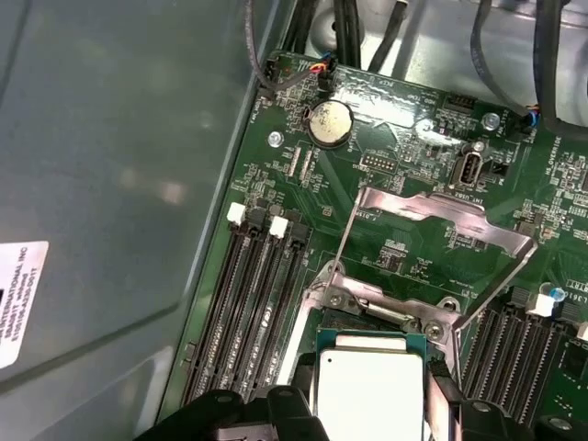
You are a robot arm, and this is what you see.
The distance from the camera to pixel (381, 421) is 14.2 cm.
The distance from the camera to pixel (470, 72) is 18.1 cm.
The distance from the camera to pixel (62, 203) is 8.3 cm.
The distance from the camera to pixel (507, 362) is 16.1 cm.
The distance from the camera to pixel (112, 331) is 12.2 cm.
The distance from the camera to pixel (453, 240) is 16.8 cm.
